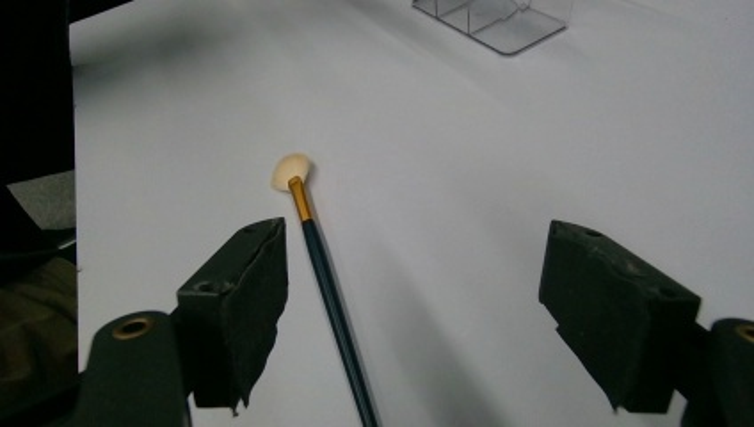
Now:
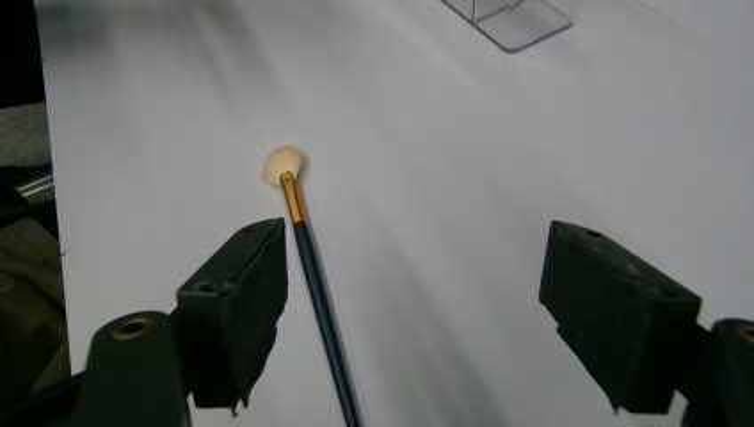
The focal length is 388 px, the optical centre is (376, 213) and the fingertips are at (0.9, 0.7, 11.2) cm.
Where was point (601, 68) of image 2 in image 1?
[601, 61]
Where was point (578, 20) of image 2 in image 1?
[572, 23]
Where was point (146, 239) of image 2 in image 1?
[159, 250]
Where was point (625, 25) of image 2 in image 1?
[619, 23]
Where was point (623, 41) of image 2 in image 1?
[620, 37]
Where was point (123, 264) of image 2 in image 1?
[136, 275]
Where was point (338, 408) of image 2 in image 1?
[354, 409]
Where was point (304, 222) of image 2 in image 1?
[314, 225]
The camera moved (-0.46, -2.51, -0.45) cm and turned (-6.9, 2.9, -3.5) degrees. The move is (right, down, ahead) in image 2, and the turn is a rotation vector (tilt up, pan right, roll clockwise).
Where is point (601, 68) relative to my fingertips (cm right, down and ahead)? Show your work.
Same point in image 1: (601, 61)
Lens distortion: small
Corrected for the turn = (601, 61) rotated by (6.9, -2.9, 3.5) degrees = (597, 24)
Disparity in y = 24 - 68 = -44 px
Pixels from centre = 24 - 213 = -189 px
Depth = (focal length · move down - pixels from centre · move ahead) / disparity = (388 · (-2.51) - (-189) · (-0.45)) / (-44) = (-973.88 - 85.05) / (-44) = -1058.93 / (-44) = 24.1 cm
Right of the camera ≈ 14.2 cm
Down from the camera ≈ -9.1 cm
Offset = (right, down, depth) - fingertips = (14.2, -9.1, 24.1) - (0.9, 0.7, 11.2) = (13.3, -9.8, 12.9) cm
Would closing now pinch that exact spot? no
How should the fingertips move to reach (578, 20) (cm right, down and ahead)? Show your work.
Same point in image 1: (572, 23)
Lens distortion: small
Corrected for the turn = (572, 23) rotated by (6.9, -2.9, 3.5) degrees = (573, -20)
Disparity in y = -20 - 20 = -40 px
Pixels from centre = -20 - 213 = -233 px
Depth = (focal length · move down - pixels from centre · move ahead) / disparity = (388 · (-2.51) - (-233) · (-0.45)) / (-40) = (-973.88 - 104.85) / (-40) = -1078.73 / (-40) = 27.0 cm
Right of the camera ≈ 14.2 cm
Down from the camera ≈ -13.6 cm
Offset = (right, down, depth) - fingertips = (14.2, -13.6, 27.0) - (0.9, 0.7, 11.2) = (13.3, -14.3, 15.8) cm
Would closing now pinch that exact spot? no
